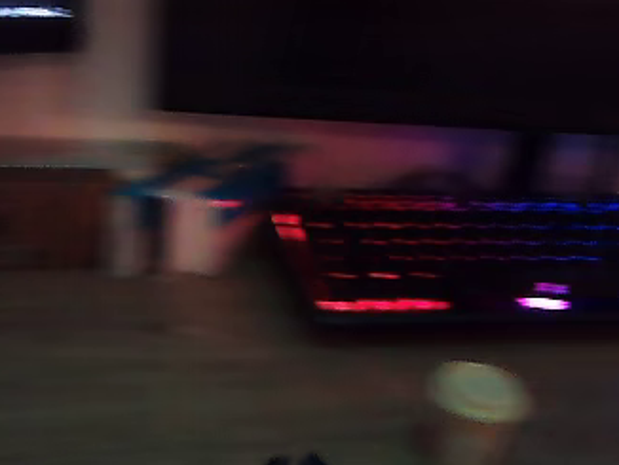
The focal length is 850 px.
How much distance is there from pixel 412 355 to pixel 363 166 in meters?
0.205

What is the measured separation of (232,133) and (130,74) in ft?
0.261

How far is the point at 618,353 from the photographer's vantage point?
0.493 m

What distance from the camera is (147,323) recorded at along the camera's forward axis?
45.9 centimetres

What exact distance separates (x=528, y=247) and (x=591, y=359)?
2.95 inches

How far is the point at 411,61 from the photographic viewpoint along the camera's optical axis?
0.499 meters

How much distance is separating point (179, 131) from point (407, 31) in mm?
178

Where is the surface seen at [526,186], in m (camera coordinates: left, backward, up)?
(-0.153, -0.622, 0.032)

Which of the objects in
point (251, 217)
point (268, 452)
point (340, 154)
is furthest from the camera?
point (340, 154)

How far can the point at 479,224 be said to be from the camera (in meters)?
0.532

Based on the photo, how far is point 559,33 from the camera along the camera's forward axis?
19.92 inches

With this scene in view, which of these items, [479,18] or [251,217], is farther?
[251,217]

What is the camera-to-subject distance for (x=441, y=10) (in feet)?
1.604

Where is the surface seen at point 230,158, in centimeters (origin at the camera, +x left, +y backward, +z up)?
(5.3, -57.6, 5.0)

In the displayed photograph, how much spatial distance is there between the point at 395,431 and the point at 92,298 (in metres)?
0.190

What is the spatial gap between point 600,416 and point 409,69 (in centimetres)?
21.6

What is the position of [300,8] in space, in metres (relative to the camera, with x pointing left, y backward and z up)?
(0.005, -0.475, 0.121)

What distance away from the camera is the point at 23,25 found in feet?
1.581

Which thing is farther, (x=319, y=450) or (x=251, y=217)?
(x=251, y=217)

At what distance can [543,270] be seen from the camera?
0.494 m

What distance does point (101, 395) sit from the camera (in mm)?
392

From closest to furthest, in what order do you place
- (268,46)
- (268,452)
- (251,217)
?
(268,452) → (268,46) → (251,217)

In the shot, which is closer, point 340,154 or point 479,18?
point 479,18
